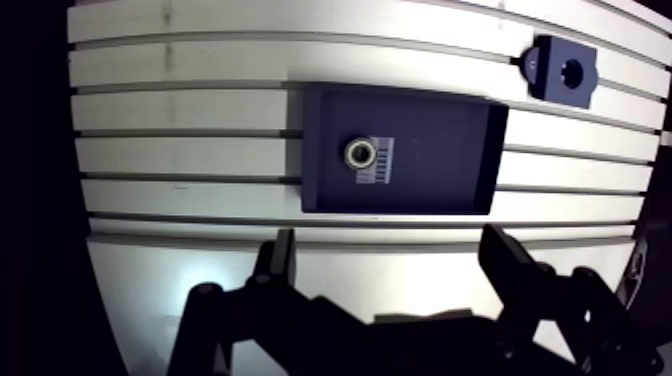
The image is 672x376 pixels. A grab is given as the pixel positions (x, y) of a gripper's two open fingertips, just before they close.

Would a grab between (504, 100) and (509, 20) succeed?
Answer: No

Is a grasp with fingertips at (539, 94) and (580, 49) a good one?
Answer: No

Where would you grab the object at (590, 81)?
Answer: [[557, 108], [565, 34]]

